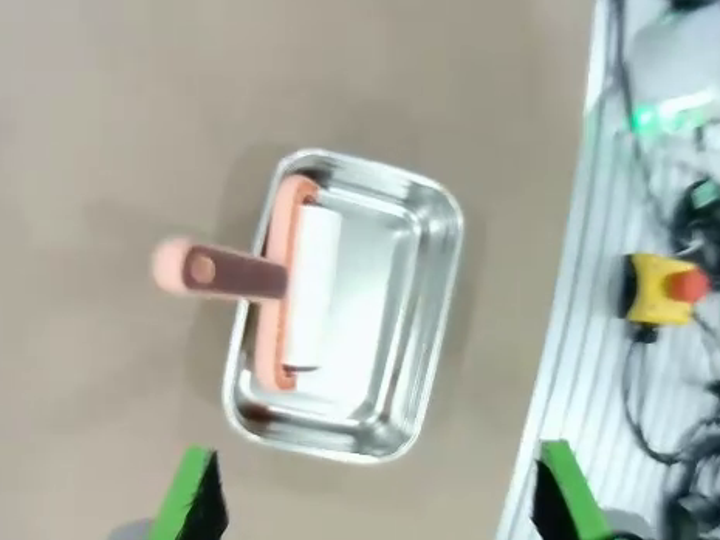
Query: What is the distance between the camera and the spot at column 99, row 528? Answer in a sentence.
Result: The depth is 34.7 cm.
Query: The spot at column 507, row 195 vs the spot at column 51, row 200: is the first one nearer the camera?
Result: no
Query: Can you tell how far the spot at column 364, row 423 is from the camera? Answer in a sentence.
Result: It's roughly 38.8 cm from the lens.
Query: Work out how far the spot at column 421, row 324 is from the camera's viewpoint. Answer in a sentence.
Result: I'd say 38.1 cm.
